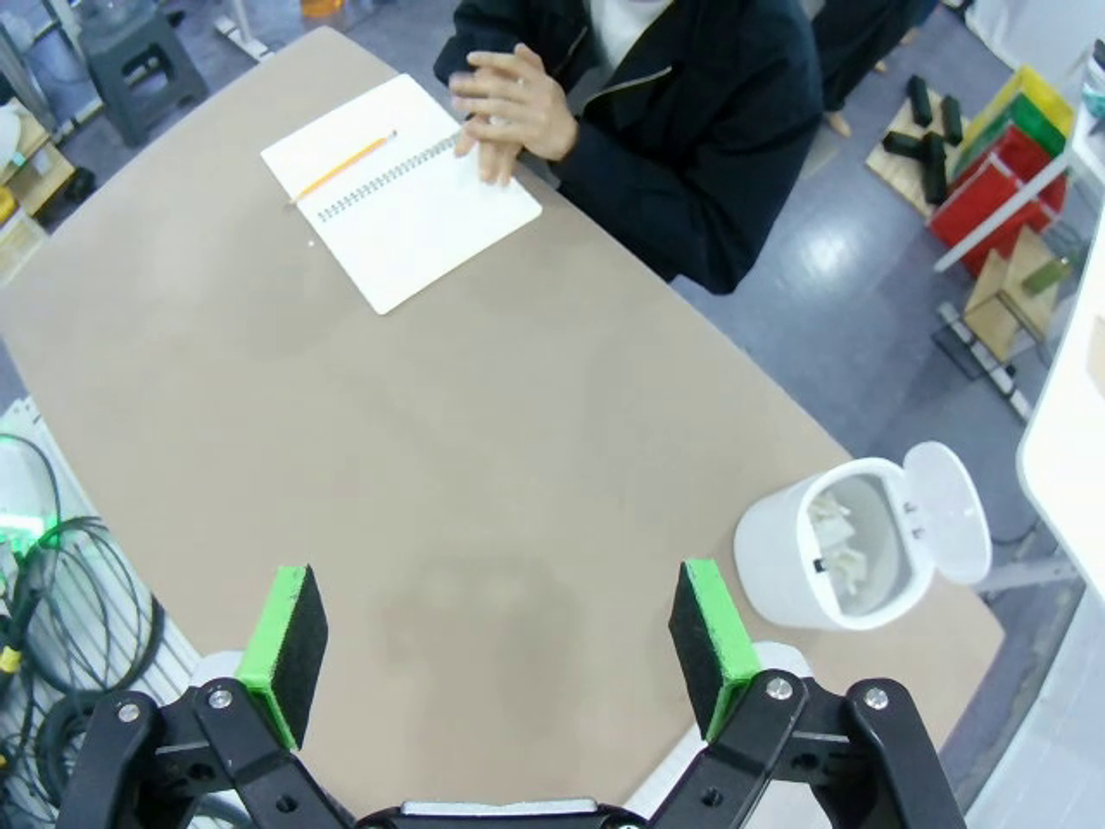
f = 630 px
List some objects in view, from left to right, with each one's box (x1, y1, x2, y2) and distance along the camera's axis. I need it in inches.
white table: [0, 26, 1001, 812], 22.7 in
gray plastic stool: [81, 5, 207, 147], 49.9 in
white spiral notebook: [261, 74, 540, 314], 25.2 in
white trash bin: [734, 442, 993, 630], 21.0 in
yellow plastic box: [962, 66, 1076, 147], 63.5 in
white table: [1017, 216, 1105, 594], 26.3 in

